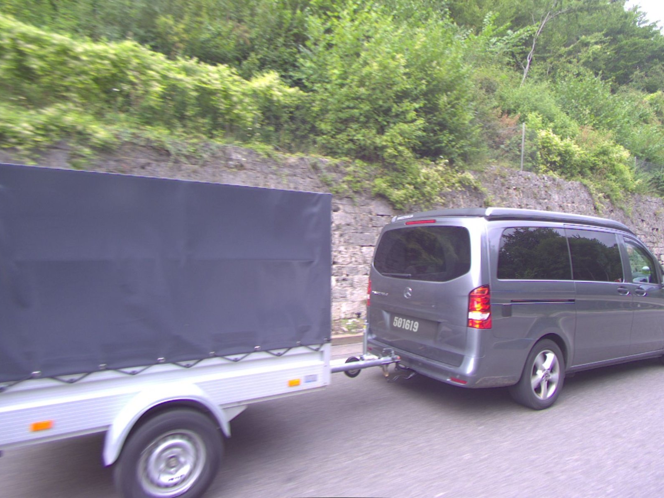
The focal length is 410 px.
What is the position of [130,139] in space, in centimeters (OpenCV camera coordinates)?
(-321, -168, 664)

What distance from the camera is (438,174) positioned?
992 centimetres

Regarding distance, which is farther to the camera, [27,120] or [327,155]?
[327,155]

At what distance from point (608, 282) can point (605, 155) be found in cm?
1256

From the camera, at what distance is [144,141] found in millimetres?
6784

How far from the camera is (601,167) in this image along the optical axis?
48.5 ft

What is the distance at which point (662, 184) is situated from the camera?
692 inches

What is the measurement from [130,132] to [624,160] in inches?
710

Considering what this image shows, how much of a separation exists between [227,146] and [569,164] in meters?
11.8

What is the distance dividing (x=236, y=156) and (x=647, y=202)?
662 inches

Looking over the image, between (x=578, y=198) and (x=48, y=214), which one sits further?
(x=578, y=198)

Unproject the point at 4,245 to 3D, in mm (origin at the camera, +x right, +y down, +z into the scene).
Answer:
(-1676, -19, 2146)

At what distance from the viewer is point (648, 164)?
18.5 metres

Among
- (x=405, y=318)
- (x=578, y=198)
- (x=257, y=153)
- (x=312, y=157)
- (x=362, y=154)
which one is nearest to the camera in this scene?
(x=405, y=318)

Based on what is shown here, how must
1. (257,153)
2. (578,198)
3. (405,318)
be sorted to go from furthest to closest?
(578,198), (257,153), (405,318)

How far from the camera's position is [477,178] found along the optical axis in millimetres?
10715

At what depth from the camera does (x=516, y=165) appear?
42.3 feet

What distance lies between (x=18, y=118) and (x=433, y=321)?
6254mm

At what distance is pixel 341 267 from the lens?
2.89m

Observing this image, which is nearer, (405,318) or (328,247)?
(328,247)

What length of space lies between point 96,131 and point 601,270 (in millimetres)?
7070

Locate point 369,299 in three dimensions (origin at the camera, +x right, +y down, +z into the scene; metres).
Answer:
(0.26, 0.34, 2.86)

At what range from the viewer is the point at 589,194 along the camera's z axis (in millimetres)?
13669
